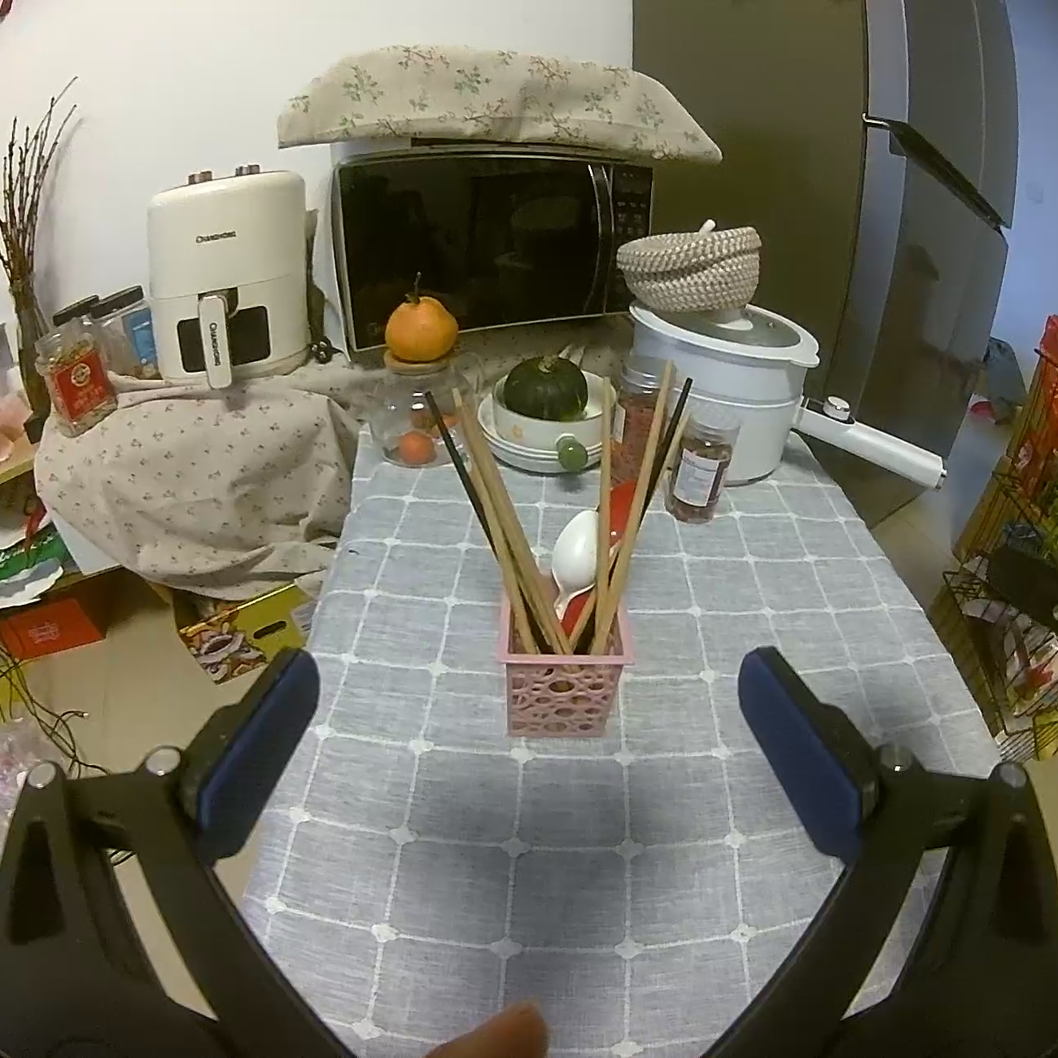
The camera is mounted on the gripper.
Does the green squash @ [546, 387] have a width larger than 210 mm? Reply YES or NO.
NO
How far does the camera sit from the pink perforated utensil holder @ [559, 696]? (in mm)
291 mm
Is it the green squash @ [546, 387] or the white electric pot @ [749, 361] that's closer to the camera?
the white electric pot
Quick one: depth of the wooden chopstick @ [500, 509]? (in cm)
28.1 cm
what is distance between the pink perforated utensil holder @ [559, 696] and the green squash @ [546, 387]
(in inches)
14.2 in
